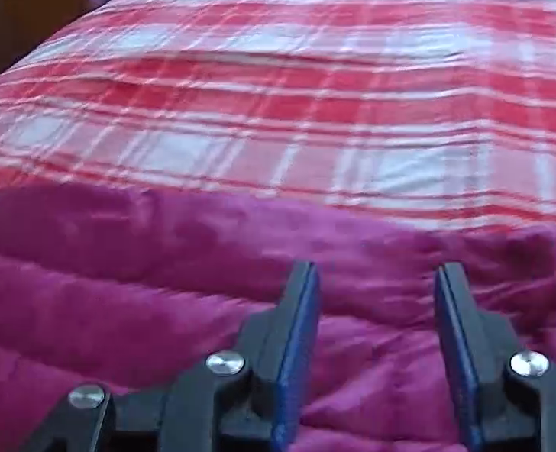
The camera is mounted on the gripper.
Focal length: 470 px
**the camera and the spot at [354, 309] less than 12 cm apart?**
Nope.

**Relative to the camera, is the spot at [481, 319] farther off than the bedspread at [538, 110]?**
Nope.

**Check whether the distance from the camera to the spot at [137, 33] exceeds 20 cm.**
Yep.

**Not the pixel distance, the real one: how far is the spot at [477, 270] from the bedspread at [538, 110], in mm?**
Roughly 165 mm.

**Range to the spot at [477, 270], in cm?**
20.1 cm.

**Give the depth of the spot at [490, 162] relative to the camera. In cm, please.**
Close to 26.1 cm.

